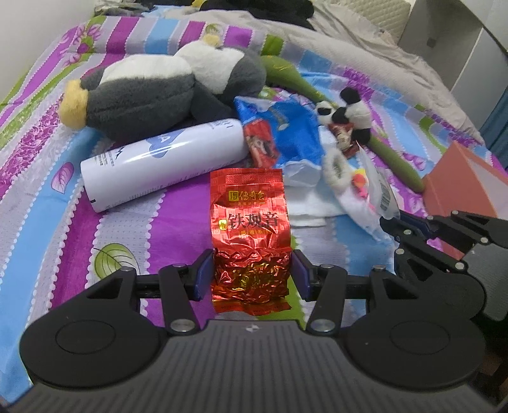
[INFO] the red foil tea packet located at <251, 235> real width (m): 0.051
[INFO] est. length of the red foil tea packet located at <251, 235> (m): 0.100
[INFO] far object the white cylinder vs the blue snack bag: blue snack bag
